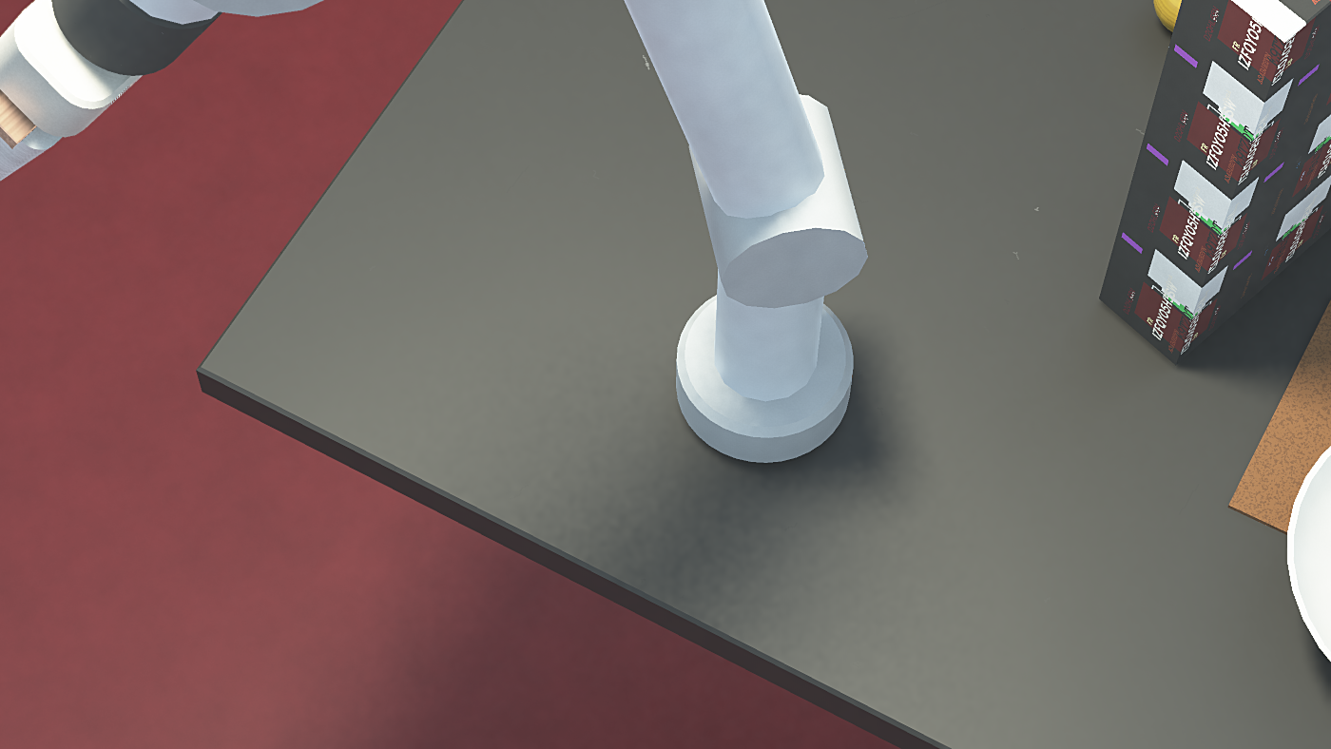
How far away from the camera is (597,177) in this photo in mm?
1524

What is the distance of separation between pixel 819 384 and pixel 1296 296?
263 millimetres

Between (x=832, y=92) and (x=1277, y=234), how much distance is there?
0.842 feet

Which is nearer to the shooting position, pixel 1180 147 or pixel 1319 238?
pixel 1180 147

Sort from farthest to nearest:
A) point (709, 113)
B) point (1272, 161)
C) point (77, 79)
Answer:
point (1272, 161) → point (709, 113) → point (77, 79)

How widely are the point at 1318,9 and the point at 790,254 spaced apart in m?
0.25

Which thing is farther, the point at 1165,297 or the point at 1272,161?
the point at 1165,297

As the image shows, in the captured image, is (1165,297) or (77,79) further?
(1165,297)

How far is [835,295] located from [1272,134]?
27.2 centimetres

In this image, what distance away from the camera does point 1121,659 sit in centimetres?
139.5

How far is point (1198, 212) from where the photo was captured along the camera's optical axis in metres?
1.36

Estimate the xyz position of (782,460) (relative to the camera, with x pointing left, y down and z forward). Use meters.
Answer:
(-0.058, 0.043, 1.440)

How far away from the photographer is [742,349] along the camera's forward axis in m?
1.38

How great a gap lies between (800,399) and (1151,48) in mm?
308

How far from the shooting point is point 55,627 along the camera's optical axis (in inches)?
89.36

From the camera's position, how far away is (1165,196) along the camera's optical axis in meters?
1.37

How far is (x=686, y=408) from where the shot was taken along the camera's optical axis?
1.44 meters

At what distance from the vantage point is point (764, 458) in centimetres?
143.6

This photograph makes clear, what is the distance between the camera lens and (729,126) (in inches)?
47.18

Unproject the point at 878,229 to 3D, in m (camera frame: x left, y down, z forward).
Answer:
(-0.111, -0.076, 1.510)

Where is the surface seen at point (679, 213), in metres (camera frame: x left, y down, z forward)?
(-0.007, -0.084, 1.514)

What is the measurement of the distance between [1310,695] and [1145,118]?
0.34 m

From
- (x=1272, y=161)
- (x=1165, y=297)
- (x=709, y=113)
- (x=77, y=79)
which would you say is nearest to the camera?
(x=77, y=79)
